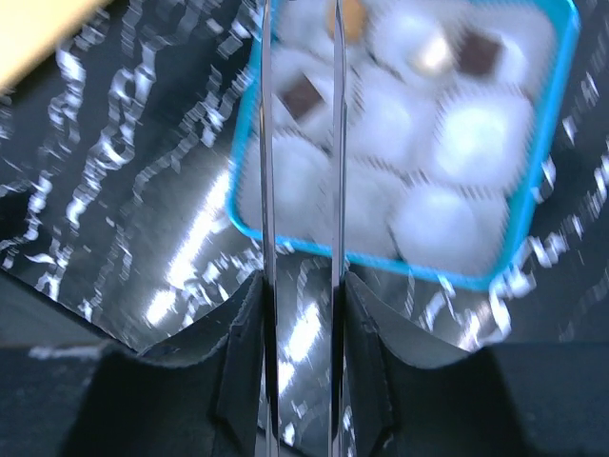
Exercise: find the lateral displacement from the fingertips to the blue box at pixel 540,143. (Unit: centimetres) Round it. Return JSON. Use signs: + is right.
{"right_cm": 15}
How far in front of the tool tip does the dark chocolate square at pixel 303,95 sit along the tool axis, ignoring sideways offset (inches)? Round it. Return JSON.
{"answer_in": 7}
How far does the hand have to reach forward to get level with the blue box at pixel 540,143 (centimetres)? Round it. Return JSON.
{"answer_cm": 11}
